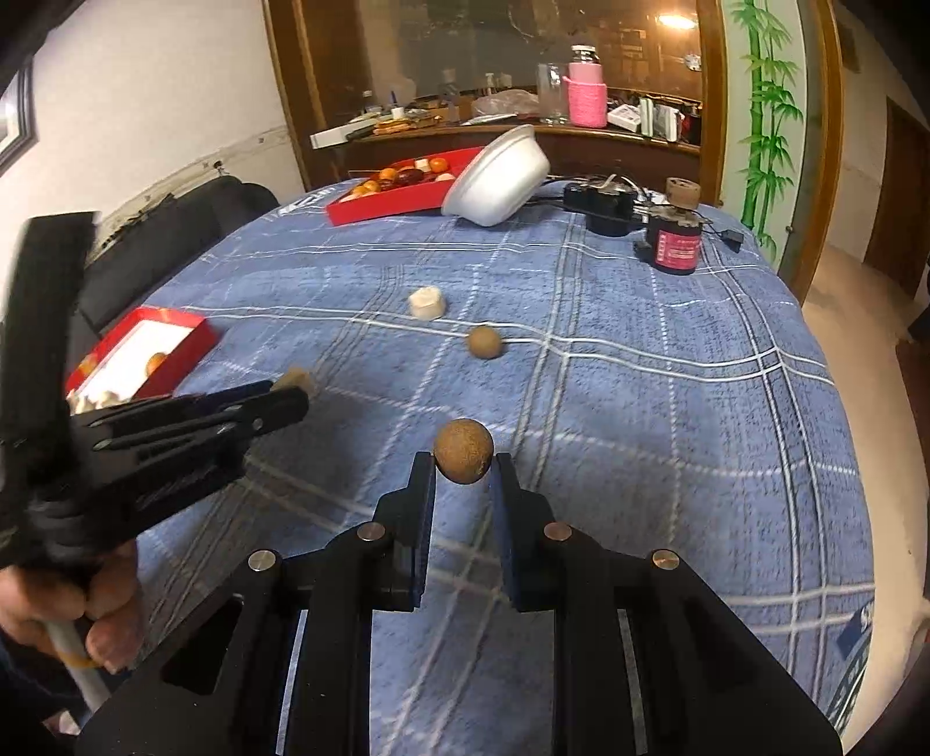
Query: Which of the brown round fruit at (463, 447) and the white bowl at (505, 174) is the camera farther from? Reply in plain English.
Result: That would be the white bowl.
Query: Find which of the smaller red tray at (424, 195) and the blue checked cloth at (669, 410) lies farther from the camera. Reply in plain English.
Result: That would be the smaller red tray.
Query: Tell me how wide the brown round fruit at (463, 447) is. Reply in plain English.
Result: About 2.0 cm.
